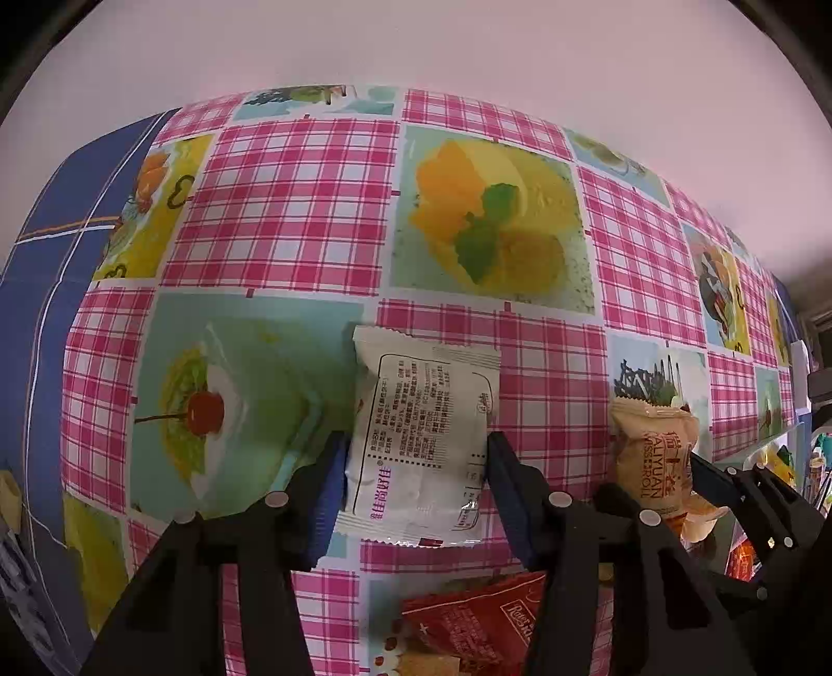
Operator: If an outpainting tool extended the scene outward past the red snack packet at pixel column 489, row 623, away from the tan packet at pixel column 657, row 437, which border would grow, right or left?
Robot: left
Operator: Pushing it toward the image centre, which direction does the tan packet at pixel column 657, row 437 go: left or right?
Robot: left
